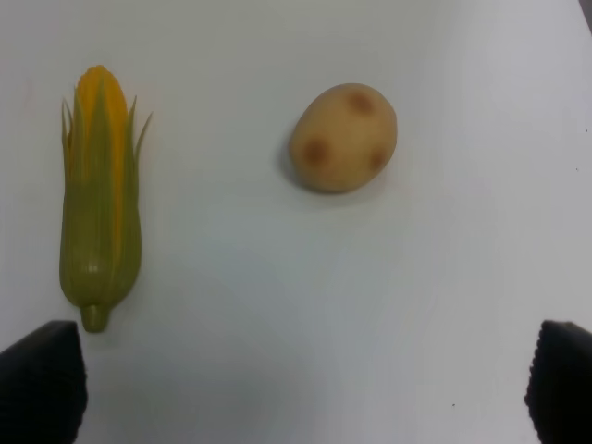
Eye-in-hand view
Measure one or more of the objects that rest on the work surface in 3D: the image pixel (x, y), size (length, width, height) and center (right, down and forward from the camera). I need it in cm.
1. green yellow corn cob: [101, 243]; [19.0, 6.3, 4.5]; [-13.0, -2.2, 38.4] cm
2. brown potato: [348, 134]; [6.8, 5.9, 5.5]; [3.3, -4.9, 37.5] cm

